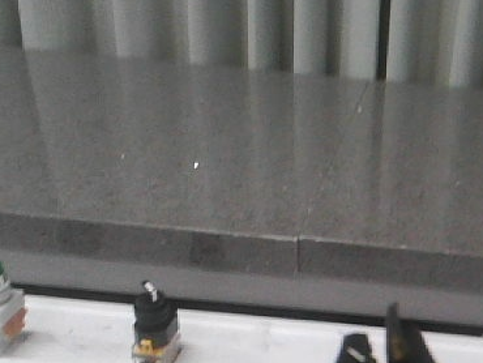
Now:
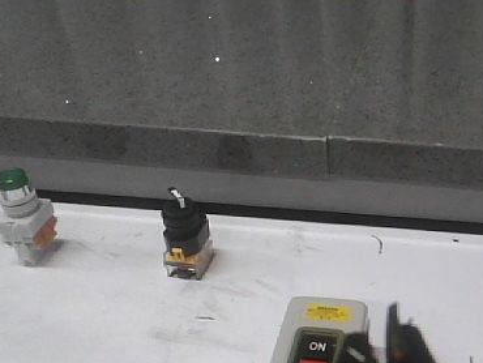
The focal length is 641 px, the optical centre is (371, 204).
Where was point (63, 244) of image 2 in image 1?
[31, 336]
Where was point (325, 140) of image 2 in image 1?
[296, 240]
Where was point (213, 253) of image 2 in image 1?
[181, 347]
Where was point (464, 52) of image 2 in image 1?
[427, 167]
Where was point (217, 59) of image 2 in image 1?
[195, 165]
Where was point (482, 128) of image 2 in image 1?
[444, 233]
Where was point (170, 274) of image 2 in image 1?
out of view
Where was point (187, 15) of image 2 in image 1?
[169, 125]
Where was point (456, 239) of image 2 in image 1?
hidden
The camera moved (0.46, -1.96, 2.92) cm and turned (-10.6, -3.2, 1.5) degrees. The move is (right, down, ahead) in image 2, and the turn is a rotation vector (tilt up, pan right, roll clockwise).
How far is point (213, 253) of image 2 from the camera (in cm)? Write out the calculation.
Match in image 1: (181, 347)
Lens distortion: small
Corrected for the turn = (181, 347) rotated by (10.6, 3.2, -1.5) degrees = (226, 229)
Shift in y = 229 - 253 = -24 px
Pixels from centre = 229 - 204 = 25 px
Depth = (focal length * move down - pixels from centre * move ahead) / shift = (641 * (-1.96) - 25 * 2.92) / (-24) = (-1256.36 - 73) / (-24) = -1329.36 / (-24) = 55.4 cm
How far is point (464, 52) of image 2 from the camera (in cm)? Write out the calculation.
Match in image 1: (427, 167)
Lens distortion: small
Corrected for the turn = (427, 167) rotated by (10.6, 3.2, -1.5) degrees = (463, 43)
Shift in y = 43 - 52 = -9 px, too small to triangulate
Depth by eye: about 70.0 cm
